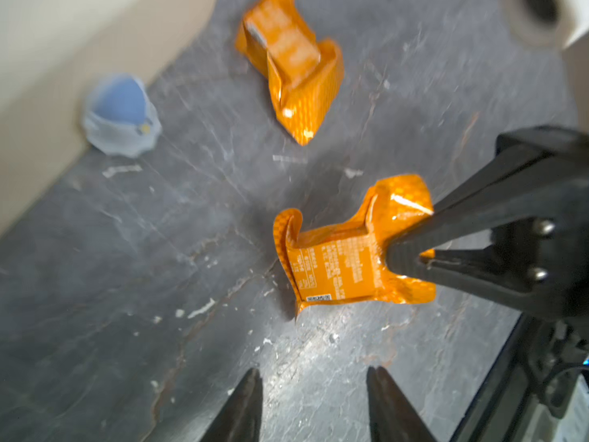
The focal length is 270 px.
Depth-wise, along the approach, the orange packet @ [299, 63] lies in front of the fingers by 0.126m.
Aiming the tool tip at the orange packet @ [299, 63] without moving forward requires 0.009m left and 0.096m up.
